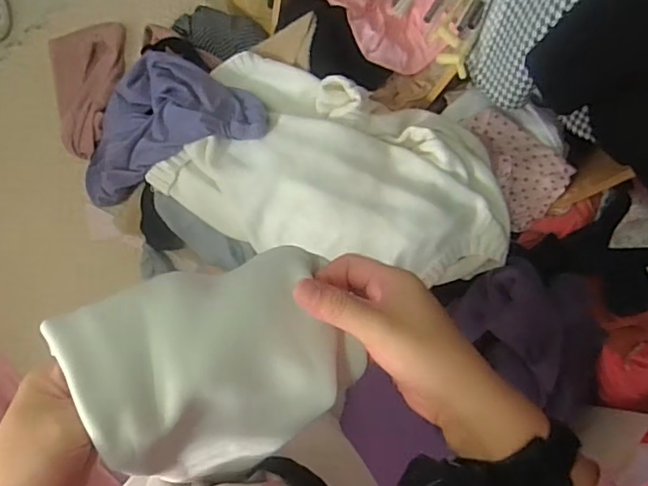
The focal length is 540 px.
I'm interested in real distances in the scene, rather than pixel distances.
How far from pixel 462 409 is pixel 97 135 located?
134.5 cm

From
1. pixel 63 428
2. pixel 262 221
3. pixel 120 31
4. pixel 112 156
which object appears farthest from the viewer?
pixel 120 31

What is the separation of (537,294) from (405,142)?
478 millimetres

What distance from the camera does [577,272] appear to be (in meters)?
1.379

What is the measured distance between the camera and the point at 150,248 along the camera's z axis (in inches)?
53.86

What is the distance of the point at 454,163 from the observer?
1.288 metres

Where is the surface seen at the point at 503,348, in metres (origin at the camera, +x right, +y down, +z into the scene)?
(0.420, 0.251, 1.268)

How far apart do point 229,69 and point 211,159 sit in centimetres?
25.4

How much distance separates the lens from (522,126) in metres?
1.388

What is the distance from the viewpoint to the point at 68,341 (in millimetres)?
273

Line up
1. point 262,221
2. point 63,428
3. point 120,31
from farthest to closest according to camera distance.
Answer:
point 120,31
point 262,221
point 63,428

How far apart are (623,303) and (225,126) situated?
45.30 inches

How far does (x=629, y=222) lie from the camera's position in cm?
125.5

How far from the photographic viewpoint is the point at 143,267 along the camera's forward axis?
1376 millimetres

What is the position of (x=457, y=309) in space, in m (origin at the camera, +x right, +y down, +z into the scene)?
(0.317, 0.162, 1.288)

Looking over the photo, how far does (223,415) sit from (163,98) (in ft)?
3.693

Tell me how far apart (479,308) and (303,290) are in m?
1.052

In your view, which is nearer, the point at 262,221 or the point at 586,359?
the point at 262,221

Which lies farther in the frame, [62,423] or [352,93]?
[352,93]

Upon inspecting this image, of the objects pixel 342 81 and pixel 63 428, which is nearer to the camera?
pixel 63 428

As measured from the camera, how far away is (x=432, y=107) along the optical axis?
1447mm

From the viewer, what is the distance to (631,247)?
131.0 centimetres

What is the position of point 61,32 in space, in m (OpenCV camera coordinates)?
(-0.735, -0.581, 1.512)
